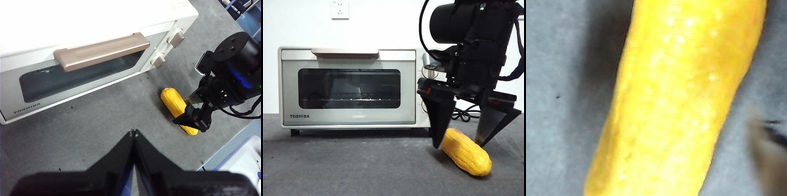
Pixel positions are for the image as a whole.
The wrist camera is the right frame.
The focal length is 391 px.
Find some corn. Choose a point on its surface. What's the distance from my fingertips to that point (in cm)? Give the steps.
Where the fingertips would meet: at (636, 128), depth ≈ 13.4 cm
Corn: at (675, 98), depth ≈ 11.6 cm
Ahead = object depth − fingertip depth = 11.6 − 13.4 = -1.8 cm
Right of the fingertips ≈ 1.2 cm
Down from the fingertips ≈ -1.2 cm
Distance = √(ahead² + right² + down²) = √((-1.8)² + 1.2² + (-1.2)²) = 2.5 cm
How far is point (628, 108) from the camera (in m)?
0.12
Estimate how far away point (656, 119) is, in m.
0.12
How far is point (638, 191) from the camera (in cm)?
12.1
